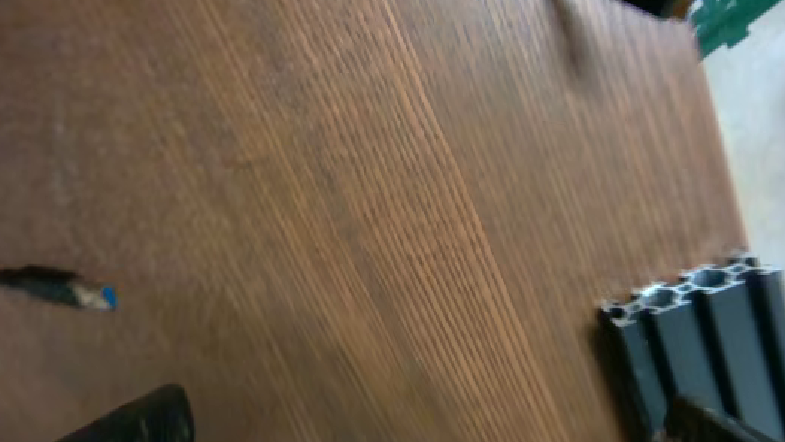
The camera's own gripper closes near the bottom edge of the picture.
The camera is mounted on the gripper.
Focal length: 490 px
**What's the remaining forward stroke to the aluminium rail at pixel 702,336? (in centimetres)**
around 7.5cm

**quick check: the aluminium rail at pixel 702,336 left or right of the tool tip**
right

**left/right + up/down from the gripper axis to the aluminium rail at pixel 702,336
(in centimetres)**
right by 9.9cm / down by 3.2cm

